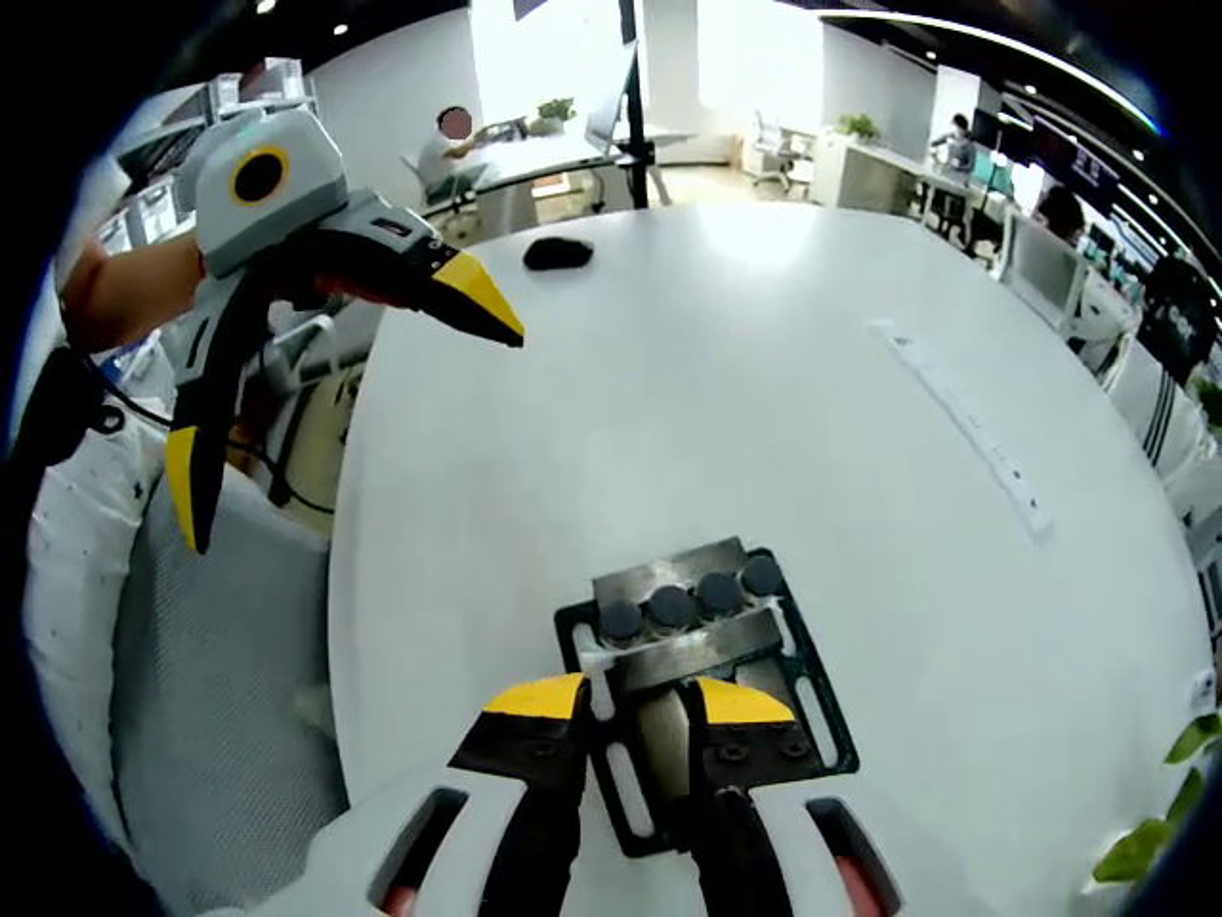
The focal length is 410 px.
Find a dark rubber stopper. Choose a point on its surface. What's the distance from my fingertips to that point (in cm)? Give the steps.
Where the fingertips would meet: at (643, 671), depth: about 12.5 cm
Dark rubber stopper: at (673, 606), depth: about 16.6 cm
Forward = object depth - fingertip depth = 16.6 - 12.5 = 4.1 cm
Right of the fingertips: about 1.4 cm
Down from the fingertips: about -1.1 cm
Distance = sqrt(forward^2 + right^2 + down^2) = sqrt(4.1^2 + 1.4^2 + (-1.1)^2) = 4.5 cm
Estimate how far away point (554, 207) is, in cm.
263.5
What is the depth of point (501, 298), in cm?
13.8
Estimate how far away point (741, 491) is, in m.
0.269
